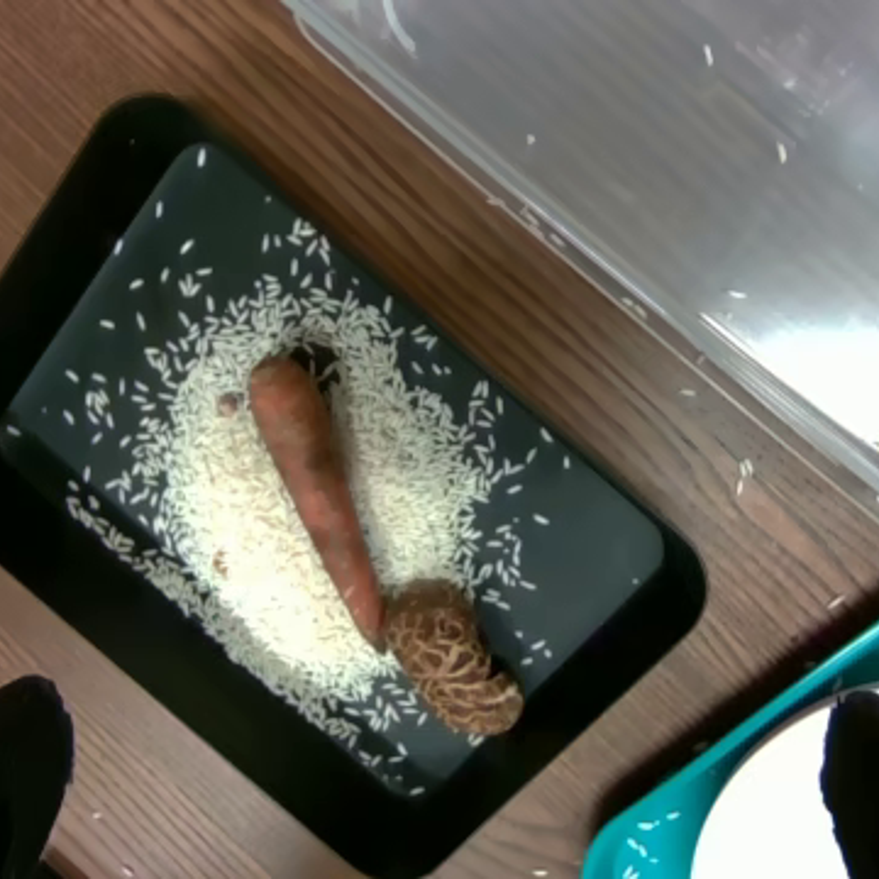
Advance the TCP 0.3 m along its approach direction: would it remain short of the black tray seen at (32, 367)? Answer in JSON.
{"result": false}
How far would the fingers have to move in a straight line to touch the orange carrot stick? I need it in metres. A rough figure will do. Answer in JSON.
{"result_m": 0.21}
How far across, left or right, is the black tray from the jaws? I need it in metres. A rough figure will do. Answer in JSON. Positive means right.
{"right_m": -0.17}
